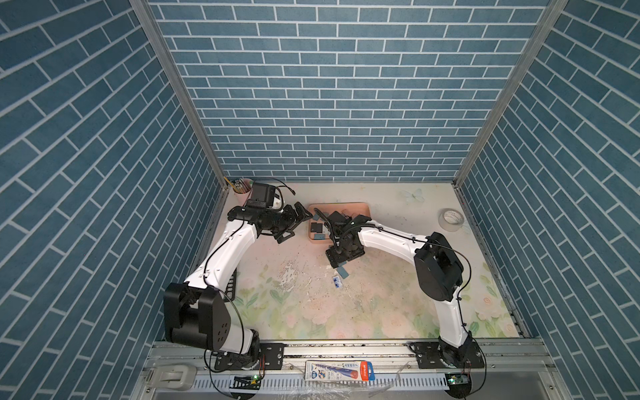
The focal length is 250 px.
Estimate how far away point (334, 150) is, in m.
1.127
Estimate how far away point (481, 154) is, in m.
1.100
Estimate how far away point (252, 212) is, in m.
0.590
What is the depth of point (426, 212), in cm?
112.9
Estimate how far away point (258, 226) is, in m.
0.597
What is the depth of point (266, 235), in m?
0.714
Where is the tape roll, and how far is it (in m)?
(450, 219), 1.101 m
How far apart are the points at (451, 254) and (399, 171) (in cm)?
74.0
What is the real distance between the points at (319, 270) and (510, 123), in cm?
91.2
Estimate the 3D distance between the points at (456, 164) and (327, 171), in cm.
63.0
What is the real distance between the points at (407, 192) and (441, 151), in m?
0.242
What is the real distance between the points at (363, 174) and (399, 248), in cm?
72.0
